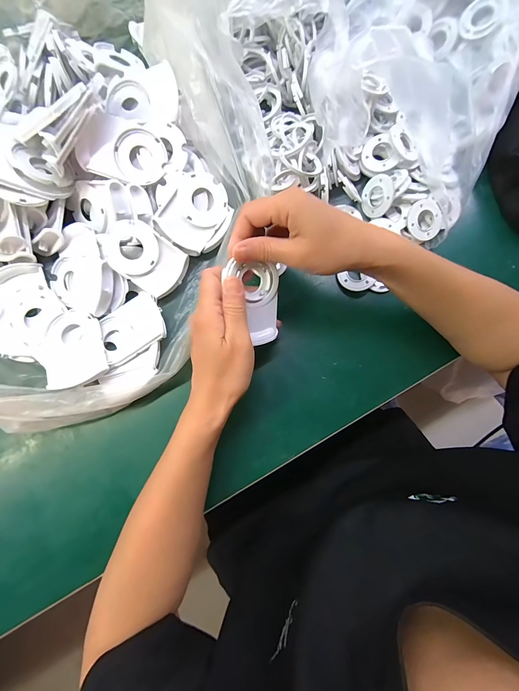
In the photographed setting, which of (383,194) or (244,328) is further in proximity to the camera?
(383,194)

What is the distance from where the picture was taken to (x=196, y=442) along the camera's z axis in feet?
0.798

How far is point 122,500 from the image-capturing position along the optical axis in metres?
0.302

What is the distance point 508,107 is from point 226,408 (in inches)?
18.36

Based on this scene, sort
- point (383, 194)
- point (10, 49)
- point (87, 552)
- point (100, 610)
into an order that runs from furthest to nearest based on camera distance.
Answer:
1. point (10, 49)
2. point (383, 194)
3. point (87, 552)
4. point (100, 610)

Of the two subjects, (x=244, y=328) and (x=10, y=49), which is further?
(x=10, y=49)

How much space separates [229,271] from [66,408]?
0.655 ft

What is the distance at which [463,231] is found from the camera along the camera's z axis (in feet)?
1.247

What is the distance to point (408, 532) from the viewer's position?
0.234 meters

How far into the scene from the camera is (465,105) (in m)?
0.347

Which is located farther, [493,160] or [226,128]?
[493,160]

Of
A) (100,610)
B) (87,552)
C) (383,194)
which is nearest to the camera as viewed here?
(100,610)

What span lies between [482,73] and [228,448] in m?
0.516

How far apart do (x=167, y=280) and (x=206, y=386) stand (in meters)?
0.149

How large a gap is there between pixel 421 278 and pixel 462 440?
2.096ft

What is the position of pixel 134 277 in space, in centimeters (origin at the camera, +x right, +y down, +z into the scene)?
(-13.6, -7.4, 31.8)

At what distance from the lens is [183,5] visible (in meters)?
0.308

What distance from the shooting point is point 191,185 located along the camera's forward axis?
0.311m

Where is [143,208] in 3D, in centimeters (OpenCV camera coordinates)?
(-12.4, -14.6, 31.3)

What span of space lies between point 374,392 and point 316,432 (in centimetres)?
7.6

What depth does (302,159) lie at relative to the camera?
0.330m

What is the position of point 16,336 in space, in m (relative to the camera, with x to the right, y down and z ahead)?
(-0.259, -0.010, 0.313)

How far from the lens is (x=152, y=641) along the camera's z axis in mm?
235
